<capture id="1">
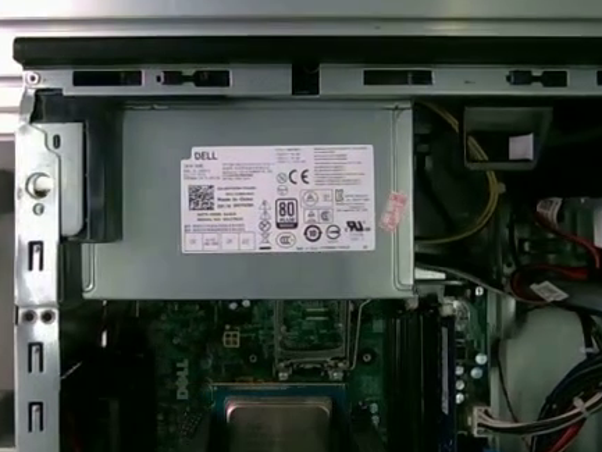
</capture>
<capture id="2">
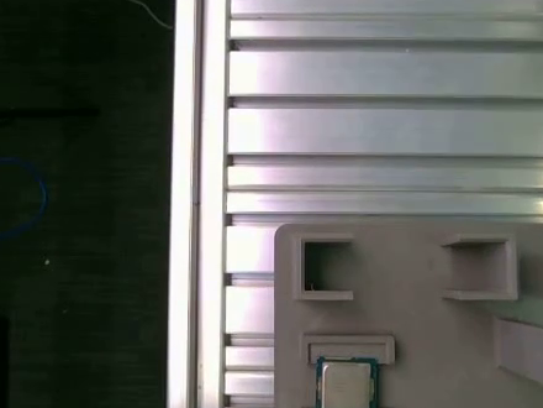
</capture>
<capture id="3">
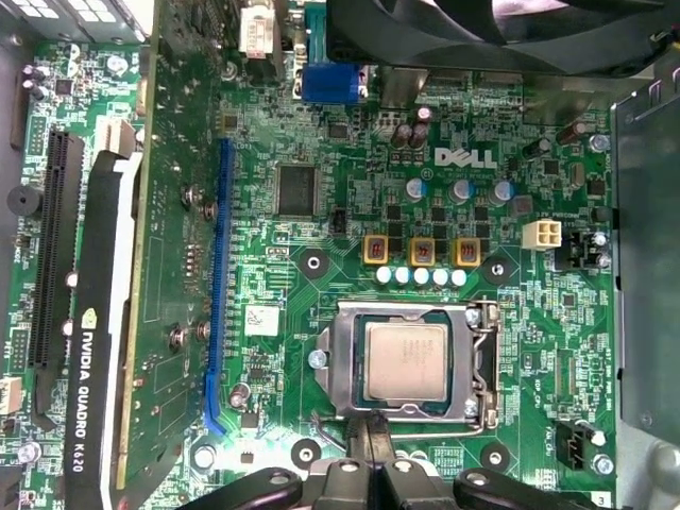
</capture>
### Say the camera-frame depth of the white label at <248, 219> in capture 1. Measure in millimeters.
220

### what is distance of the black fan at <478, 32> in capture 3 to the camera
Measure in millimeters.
118

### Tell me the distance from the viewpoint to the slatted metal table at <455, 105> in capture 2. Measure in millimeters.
331

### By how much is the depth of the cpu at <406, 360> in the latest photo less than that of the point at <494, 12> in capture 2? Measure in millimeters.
176

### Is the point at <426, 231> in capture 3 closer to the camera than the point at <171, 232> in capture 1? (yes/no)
Yes

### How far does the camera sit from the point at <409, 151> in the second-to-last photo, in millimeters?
328

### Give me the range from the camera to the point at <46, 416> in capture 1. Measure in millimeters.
197

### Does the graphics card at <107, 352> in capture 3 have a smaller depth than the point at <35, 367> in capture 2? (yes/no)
Yes

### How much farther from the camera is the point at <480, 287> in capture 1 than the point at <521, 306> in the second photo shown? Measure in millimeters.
72

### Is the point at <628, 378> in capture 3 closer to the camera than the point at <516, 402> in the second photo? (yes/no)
Yes

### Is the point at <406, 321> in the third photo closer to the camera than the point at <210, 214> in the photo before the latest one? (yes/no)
Yes

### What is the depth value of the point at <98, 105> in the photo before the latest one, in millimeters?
1249

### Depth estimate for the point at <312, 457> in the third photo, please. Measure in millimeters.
164

